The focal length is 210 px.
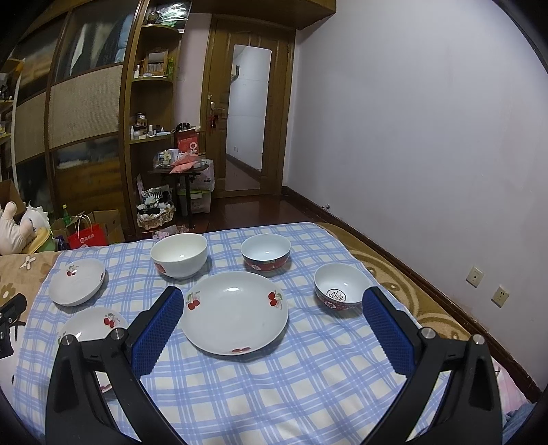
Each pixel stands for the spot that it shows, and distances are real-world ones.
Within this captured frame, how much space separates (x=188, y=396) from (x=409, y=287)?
53.2 cm

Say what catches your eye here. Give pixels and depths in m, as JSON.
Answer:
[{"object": "plain pale wall", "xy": [411, 137], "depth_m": 0.959}, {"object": "smaller red-banded bowl", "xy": [343, 286], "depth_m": 0.417}]

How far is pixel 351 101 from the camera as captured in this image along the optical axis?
131.5cm

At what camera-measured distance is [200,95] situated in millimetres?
1614

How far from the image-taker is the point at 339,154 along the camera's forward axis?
1565mm

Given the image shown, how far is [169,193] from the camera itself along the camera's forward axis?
1515mm

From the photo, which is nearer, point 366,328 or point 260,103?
point 366,328

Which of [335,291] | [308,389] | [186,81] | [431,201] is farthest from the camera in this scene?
[186,81]

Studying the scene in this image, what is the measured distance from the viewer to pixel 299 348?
0.954ft

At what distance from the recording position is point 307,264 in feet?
1.62

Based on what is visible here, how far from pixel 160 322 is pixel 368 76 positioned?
1.67 metres

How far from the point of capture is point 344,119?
1.43m

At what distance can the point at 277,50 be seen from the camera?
5.438ft

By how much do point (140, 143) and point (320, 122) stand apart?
1509 millimetres

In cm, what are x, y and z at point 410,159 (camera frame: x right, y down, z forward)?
(80.4, -39.8, 100.1)

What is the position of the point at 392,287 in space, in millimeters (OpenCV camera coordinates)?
(293, 149, 445)

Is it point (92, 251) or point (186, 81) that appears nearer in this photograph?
point (92, 251)

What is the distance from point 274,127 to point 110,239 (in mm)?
1846
